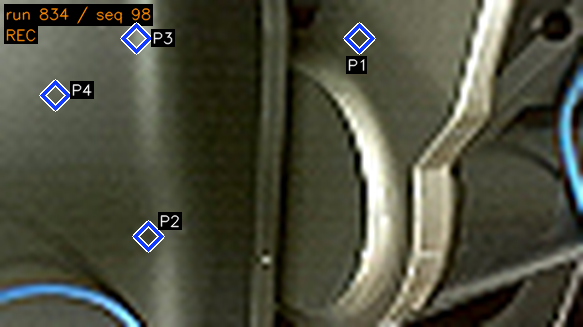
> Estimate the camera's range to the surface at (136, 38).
Roughly 20.3 centimetres from the viewpoint.
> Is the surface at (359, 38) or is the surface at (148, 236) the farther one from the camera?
The surface at (148, 236) is the more distant one.
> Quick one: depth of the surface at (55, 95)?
The depth is 18.9 centimetres.
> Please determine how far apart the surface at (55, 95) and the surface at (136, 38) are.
Best guess: 3.8 centimetres.
